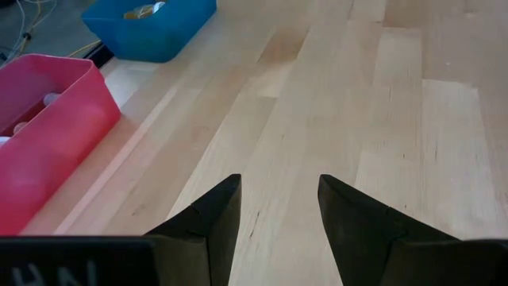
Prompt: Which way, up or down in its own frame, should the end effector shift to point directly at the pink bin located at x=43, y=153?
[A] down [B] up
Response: A

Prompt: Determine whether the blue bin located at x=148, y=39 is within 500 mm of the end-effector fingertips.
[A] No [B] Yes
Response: B

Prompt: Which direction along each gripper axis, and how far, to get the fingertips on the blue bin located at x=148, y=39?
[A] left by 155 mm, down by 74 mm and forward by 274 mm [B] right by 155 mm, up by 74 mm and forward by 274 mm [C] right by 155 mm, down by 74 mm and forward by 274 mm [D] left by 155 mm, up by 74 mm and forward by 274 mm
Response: D

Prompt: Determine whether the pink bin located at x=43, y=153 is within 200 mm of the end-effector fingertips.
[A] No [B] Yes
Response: A

